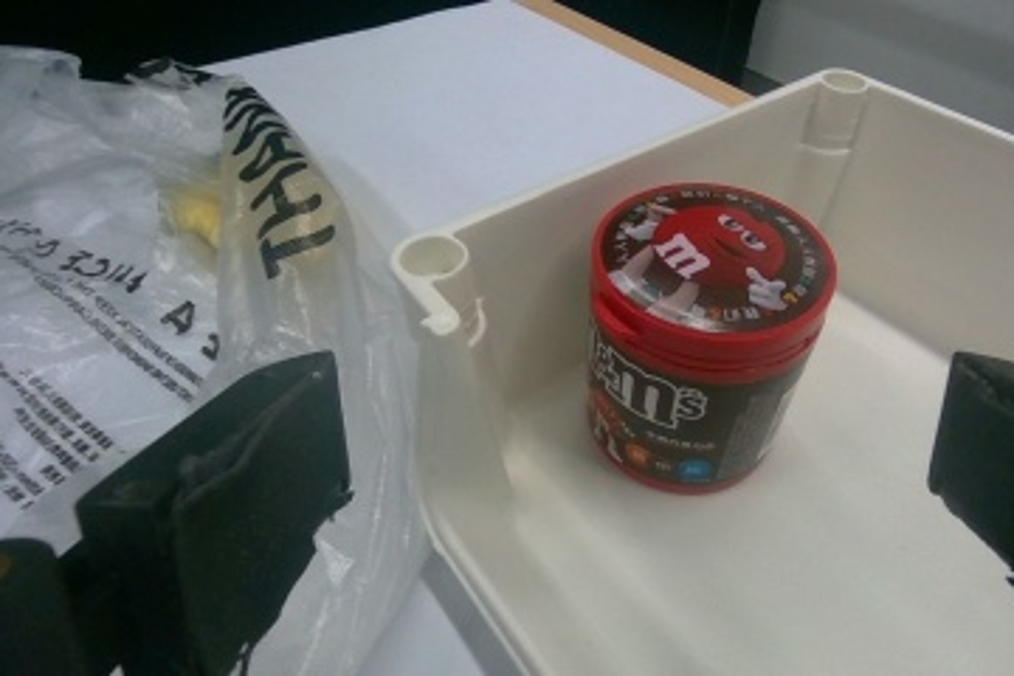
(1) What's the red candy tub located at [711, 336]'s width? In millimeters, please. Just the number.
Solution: 56
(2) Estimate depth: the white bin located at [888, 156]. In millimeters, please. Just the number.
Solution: 229
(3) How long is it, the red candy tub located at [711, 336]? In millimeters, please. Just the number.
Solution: 92
